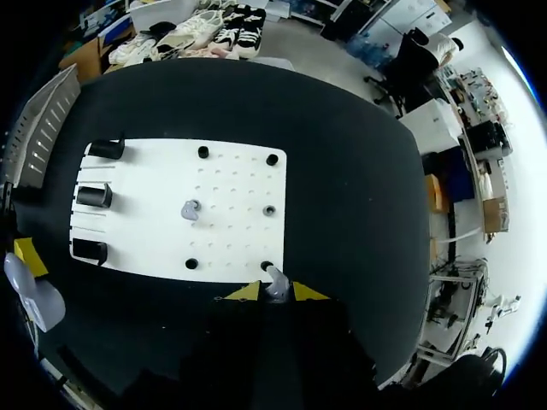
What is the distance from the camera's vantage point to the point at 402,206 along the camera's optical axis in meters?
0.290

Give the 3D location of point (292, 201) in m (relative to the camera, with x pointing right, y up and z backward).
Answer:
(0.019, 0.016, -0.220)

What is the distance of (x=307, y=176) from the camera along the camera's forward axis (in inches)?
9.08

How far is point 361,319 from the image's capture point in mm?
234

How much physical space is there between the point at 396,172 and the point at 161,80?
0.456 m

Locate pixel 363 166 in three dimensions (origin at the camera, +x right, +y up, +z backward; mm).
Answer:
(143, 79, -267)

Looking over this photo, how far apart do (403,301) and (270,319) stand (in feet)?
0.926

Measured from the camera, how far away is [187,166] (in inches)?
7.09

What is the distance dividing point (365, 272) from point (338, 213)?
10.5 cm

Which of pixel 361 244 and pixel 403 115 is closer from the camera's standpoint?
pixel 361 244

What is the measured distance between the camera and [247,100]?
0.220 meters

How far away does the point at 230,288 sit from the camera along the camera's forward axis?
7.29 inches

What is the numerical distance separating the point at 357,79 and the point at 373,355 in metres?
2.389

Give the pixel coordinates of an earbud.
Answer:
(274, 278)

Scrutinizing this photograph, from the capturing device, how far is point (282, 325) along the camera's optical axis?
0.647 feet

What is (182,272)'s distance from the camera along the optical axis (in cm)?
16.6

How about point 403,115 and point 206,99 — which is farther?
point 403,115
